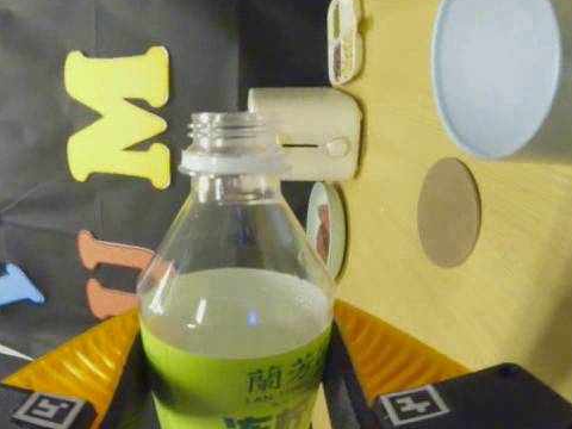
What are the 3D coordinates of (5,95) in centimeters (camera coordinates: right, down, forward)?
(-72.3, -31.8, 75.0)

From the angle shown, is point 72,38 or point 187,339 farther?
point 72,38

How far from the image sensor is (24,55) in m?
0.70

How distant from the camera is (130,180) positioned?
33.31 inches

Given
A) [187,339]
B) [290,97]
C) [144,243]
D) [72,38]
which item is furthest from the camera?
[144,243]

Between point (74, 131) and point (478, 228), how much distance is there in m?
0.86

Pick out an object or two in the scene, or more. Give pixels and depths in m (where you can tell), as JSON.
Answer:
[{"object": "toaster-like box", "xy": [305, 131], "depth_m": 0.496}, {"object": "round coaster", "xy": [449, 211], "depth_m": 0.330}, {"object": "cup", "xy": [554, 63]}, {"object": "bottle", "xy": [236, 325], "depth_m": 0.097}]

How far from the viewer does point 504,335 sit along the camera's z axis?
0.23 metres

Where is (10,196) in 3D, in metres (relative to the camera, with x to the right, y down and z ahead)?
(-0.761, -0.021, 0.872)

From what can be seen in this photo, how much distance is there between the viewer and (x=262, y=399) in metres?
0.10

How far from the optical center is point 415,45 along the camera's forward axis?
374 mm

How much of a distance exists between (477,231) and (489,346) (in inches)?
4.30

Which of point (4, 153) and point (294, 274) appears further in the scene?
point (4, 153)

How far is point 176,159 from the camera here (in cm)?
82.0

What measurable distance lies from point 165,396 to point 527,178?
25.8cm

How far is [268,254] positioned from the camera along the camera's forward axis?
0.10 metres

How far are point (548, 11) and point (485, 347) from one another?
275 mm

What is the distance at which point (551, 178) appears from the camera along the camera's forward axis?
207mm
